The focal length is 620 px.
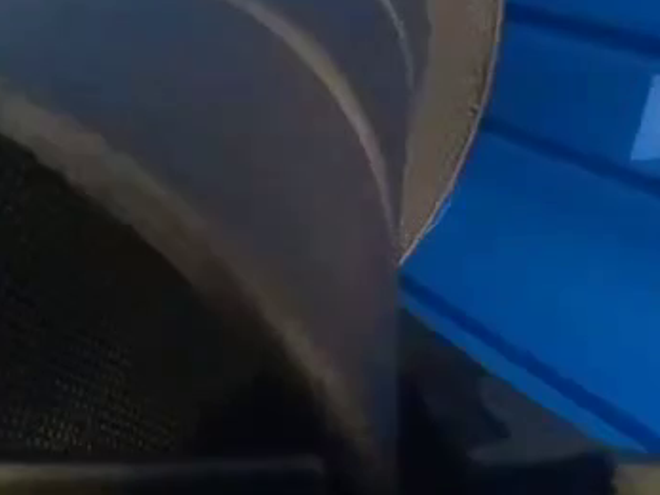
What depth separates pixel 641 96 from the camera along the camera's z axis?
5.56 inches

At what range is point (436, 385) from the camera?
73mm

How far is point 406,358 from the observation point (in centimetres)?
8.0

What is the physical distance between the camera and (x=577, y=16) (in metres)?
0.145

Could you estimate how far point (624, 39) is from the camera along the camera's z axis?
0.459 ft

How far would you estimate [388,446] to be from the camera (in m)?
0.070

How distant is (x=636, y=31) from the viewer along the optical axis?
13.8 cm

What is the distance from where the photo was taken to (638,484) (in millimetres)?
36

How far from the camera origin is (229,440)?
6.0 centimetres
